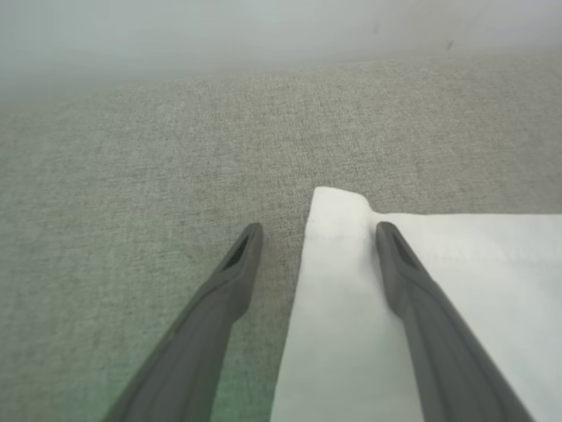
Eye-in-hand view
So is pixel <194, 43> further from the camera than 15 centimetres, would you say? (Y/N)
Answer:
Y.
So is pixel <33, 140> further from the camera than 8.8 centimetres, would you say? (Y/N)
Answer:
Y.
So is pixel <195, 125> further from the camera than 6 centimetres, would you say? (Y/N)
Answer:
Y.
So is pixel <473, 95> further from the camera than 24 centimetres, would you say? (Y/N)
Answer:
N.
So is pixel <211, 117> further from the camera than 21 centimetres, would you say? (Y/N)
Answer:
N.
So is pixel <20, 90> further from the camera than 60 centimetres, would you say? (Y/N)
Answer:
N.
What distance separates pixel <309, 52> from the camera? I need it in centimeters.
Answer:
27.7
